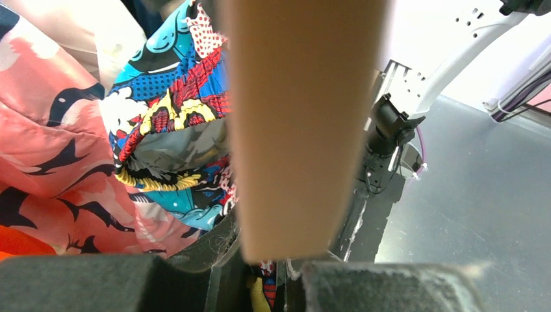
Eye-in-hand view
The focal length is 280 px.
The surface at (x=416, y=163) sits 0.605 meters from the camera.
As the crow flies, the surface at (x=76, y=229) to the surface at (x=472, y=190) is 0.748 meters.
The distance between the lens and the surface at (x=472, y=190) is 0.593 meters.
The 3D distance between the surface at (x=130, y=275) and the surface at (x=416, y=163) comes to 0.654 meters.
